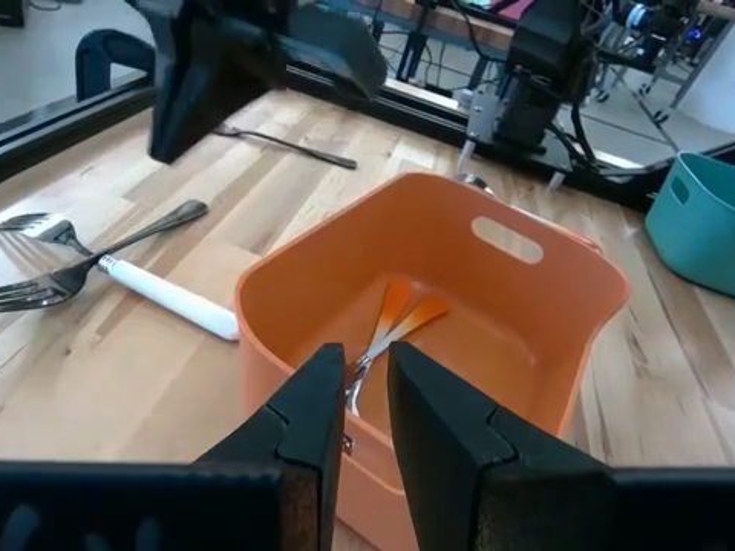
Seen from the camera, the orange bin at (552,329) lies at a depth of 32 centimetres.
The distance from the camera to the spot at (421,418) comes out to 8 centimetres.
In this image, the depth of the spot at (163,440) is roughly 21 centimetres.
